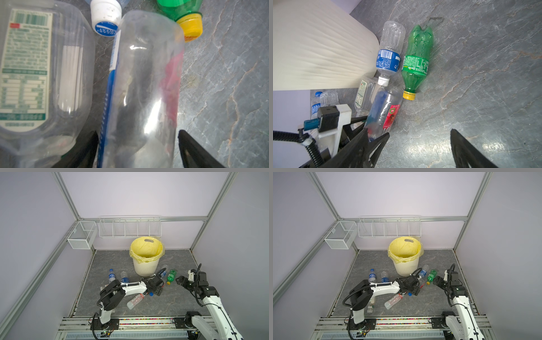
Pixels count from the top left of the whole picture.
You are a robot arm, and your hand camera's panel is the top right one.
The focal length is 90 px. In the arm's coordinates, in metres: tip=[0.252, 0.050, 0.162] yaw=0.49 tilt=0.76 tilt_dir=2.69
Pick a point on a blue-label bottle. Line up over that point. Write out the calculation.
Blue-label bottle: pixel (389, 58)
Spot straight below the gripper: (439, 110)
Gap right in the image ≈ -0.109 m
Gap up in the image ≈ 0.124 m
Image right, in the arm's axes = (cos(yaw), sin(yaw)) = (cos(0.49), sin(0.49)) = (0.882, 0.471)
Image up, in the arm's axes = (-sin(yaw), cos(yaw)) = (-0.471, 0.882)
Move = gap right · image right + gap up · image up = -0.109 · (0.882, 0.471) + 0.124 · (-0.471, 0.882) = (-0.155, 0.058) m
New position = tip + move = (0.252, 0.050) + (-0.155, 0.058) = (0.097, 0.108) m
Length of the move = √((-0.155)² + 0.058²) = 0.165 m
Lined up before moving (within 0.02 m)? 0.165 ≥ 0.02, so no
